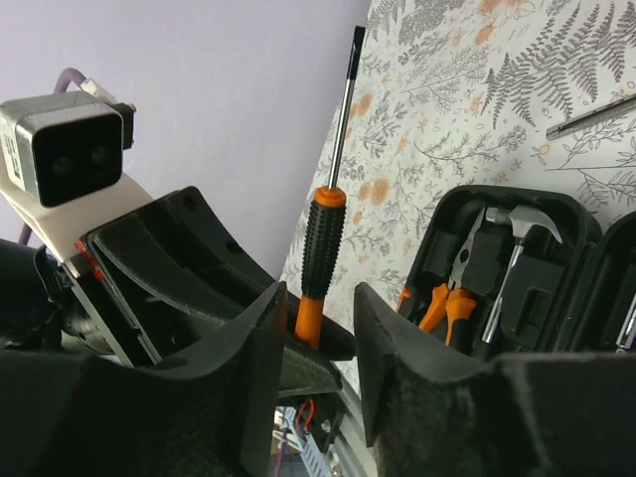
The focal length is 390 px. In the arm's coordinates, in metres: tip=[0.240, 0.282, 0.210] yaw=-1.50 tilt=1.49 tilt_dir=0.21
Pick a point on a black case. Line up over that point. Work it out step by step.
Black case: pixel (568, 293)
Spot straight below the gripper: (319, 291)
Gap right in the picture ~ 0.001 m
Gap up in the picture ~ 0.034 m
Picture right, in the arm's axes = (cos(yaw), sin(yaw)) = (cos(-1.50), sin(-1.50)) = (0.071, -0.997)
Picture up, in the arm's axes = (-sin(yaw), cos(yaw)) = (0.997, 0.071)
Move = gap right * picture right + gap up * picture up = 0.001 * (0.071, -0.997) + 0.034 * (0.997, 0.071) = (0.034, 0.001) m
New position = tip + move = (0.240, 0.282) + (0.034, 0.001) = (0.274, 0.283) m
Distance to move = sqrt(0.034**2 + 0.001**2) = 0.034 m
Lined up already (within 0.02 m)? 0.034 >= 0.02, so no
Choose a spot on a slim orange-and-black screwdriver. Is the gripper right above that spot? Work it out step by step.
Slim orange-and-black screwdriver: pixel (325, 224)
Spot straight below the gripper: (319, 291)
Gap right in the picture ~ 0.022 m
Gap up in the picture ~ 0.015 m
Picture right, in the arm's axes = (cos(yaw), sin(yaw)) = (cos(-1.50), sin(-1.50)) = (0.071, -0.997)
Picture up, in the arm's axes = (-sin(yaw), cos(yaw)) = (0.997, 0.071)
Move = gap right * picture right + gap up * picture up = 0.022 * (0.071, -0.997) + 0.015 * (0.997, 0.071) = (0.017, -0.021) m
New position = tip + move = (0.240, 0.282) + (0.017, -0.021) = (0.257, 0.261) m
Distance to move = sqrt(0.017**2 + (-0.021)**2) = 0.027 m
Lined up (within 0.02 m)? 0.027 >= 0.02, so no
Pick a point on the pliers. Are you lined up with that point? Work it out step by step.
Pliers: pixel (451, 302)
Spot straight below the gripper: (319, 291)
Gap right in the picture ~ -0.092 m (measured in the arm's xy plane; from this camera angle, the point appears right of the landing spot)
Gap up in the picture ~ 0.062 m (measured in the arm's xy plane; from this camera angle, the point appears below the landing spot)
Picture right, in the arm's axes = (cos(yaw), sin(yaw)) = (cos(-1.50), sin(-1.50)) = (0.071, -0.997)
Picture up, in the arm's axes = (-sin(yaw), cos(yaw)) = (0.997, 0.071)
Move = gap right * picture right + gap up * picture up = -0.092 * (0.071, -0.997) + 0.062 * (0.997, 0.071) = (0.055, 0.096) m
New position = tip + move = (0.240, 0.282) + (0.055, 0.096) = (0.295, 0.378) m
Distance to move = sqrt(0.055**2 + 0.096**2) = 0.111 m
Lined up (within 0.02 m)? 0.111 >= 0.02, so no
